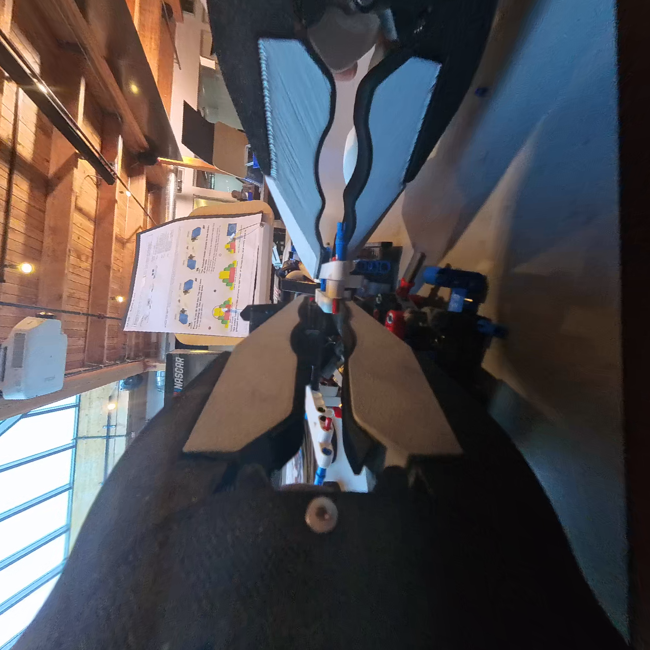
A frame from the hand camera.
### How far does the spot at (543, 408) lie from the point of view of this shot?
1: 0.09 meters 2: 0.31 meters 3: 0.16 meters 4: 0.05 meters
1

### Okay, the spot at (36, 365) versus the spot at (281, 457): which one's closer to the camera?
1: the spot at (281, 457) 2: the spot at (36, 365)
1

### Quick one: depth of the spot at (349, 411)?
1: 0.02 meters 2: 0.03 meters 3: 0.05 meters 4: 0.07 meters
4

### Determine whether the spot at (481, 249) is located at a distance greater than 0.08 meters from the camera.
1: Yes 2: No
1

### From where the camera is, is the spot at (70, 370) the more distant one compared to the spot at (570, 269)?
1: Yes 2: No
1

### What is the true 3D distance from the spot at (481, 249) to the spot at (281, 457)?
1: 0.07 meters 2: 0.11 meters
2

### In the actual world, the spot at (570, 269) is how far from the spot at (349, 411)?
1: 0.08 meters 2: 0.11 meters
1

